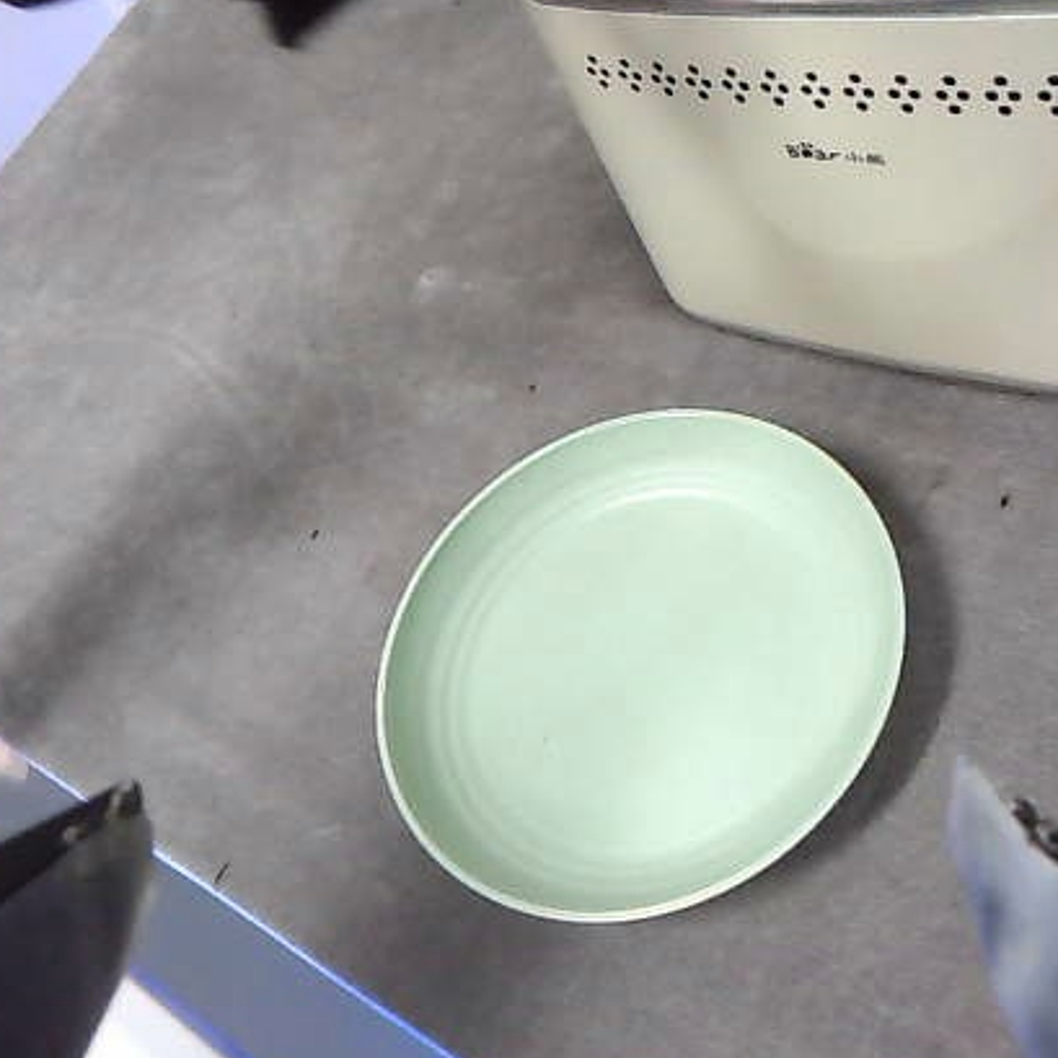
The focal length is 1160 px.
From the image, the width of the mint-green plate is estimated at 0.196 m.
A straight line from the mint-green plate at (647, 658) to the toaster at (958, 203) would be 0.184 m long.
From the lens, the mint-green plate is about 0.429 m away.
